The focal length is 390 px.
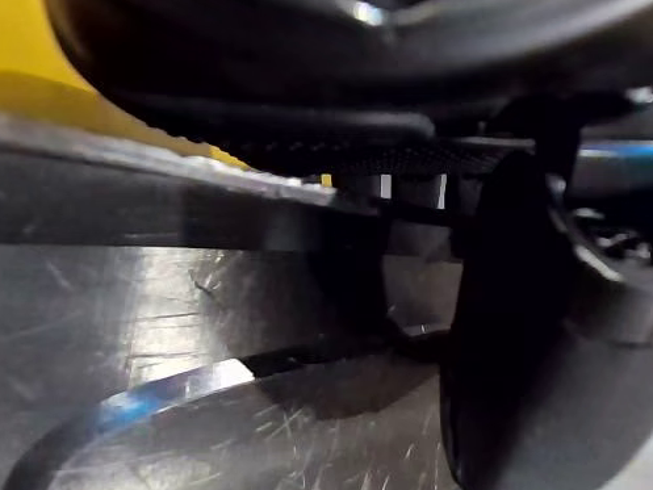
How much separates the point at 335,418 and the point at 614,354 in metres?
0.069

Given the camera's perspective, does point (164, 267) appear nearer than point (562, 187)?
No

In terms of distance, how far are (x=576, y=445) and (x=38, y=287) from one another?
3.84 inches

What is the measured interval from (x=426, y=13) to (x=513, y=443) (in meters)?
0.069

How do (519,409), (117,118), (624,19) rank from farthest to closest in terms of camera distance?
(117,118) > (519,409) > (624,19)

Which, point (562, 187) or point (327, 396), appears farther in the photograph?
point (327, 396)

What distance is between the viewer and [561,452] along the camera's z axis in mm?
65

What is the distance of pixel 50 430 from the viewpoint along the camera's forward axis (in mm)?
80

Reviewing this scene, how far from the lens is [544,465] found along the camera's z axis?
0.068 meters

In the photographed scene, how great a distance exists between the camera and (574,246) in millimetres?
50

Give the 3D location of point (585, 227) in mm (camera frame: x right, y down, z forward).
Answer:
(37, -3, 53)

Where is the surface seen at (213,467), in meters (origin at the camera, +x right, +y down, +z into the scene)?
(-0.027, 0.054, 0.096)

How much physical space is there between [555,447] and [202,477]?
0.080 meters

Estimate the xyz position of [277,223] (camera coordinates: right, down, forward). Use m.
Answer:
(-0.009, -0.004, 0.077)

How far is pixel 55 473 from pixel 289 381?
48 mm

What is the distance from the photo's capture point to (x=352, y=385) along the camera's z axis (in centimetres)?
9.8

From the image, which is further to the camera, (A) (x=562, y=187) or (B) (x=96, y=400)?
(B) (x=96, y=400)

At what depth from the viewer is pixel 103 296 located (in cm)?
7.6

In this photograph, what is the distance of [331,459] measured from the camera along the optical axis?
10.5cm

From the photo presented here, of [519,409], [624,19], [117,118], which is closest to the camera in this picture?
[624,19]

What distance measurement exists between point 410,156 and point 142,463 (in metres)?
0.084

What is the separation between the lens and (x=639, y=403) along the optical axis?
2.19 inches

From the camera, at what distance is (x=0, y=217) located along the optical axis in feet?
0.213
